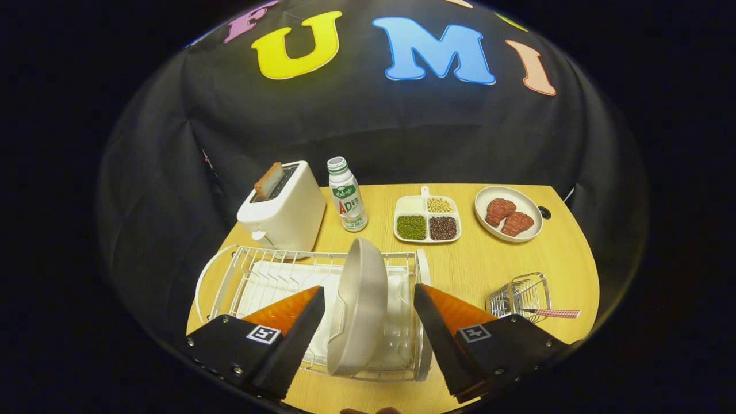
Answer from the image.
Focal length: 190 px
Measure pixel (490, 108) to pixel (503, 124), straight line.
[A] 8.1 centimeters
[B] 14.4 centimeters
[A]
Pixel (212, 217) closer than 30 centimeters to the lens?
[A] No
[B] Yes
[A]
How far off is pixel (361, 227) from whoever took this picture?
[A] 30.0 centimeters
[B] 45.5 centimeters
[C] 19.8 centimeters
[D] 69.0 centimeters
[B]
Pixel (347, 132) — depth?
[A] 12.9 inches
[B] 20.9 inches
[B]
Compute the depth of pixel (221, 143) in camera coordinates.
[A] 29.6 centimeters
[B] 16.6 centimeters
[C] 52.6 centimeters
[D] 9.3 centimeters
[C]
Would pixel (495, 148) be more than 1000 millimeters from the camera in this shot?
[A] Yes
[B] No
[B]
